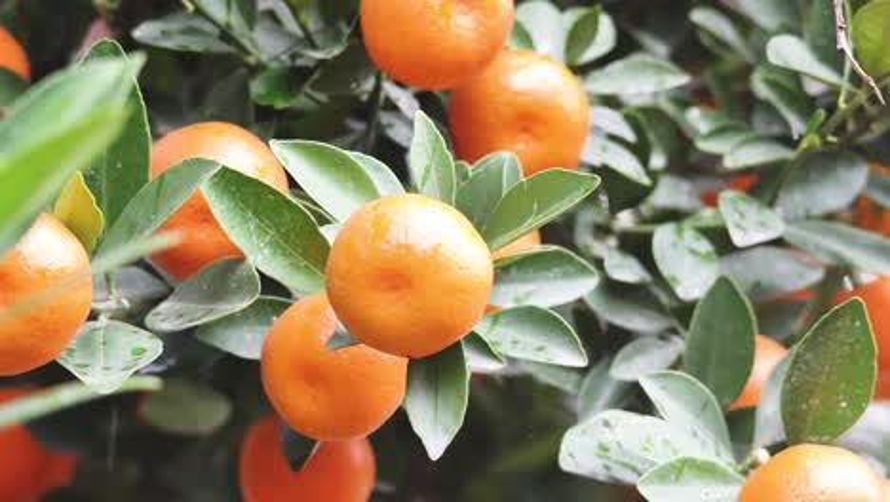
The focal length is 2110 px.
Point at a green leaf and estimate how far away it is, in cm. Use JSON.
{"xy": [122, 151], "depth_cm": 62.5}
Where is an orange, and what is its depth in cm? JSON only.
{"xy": [409, 274], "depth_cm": 56.3}
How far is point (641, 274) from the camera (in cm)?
72.8
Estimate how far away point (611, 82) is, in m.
0.747
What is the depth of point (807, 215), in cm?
74.6
